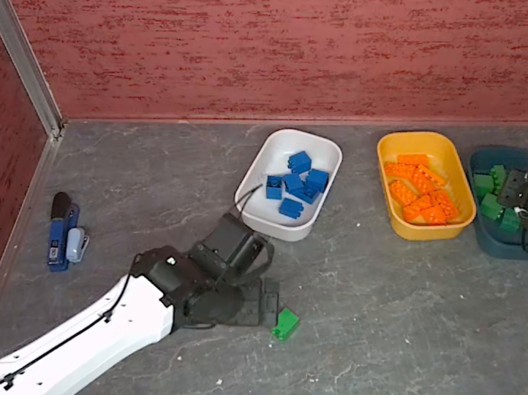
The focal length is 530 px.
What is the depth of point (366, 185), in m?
1.136
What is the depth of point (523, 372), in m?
0.881
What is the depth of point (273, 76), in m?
1.169
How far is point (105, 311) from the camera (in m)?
0.506
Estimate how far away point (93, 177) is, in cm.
113.9
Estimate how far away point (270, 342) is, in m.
0.905
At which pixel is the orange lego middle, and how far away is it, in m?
(423, 213), 1.079 m
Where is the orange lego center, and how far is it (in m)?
(399, 188), 1.098 m
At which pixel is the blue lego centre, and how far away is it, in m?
(316, 181), 1.097 m
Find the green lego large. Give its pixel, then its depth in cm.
(284, 322), 90.4 cm
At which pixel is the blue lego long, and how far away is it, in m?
(300, 160), 1.142 m
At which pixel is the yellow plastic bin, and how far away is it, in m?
(441, 149), 1.137 m
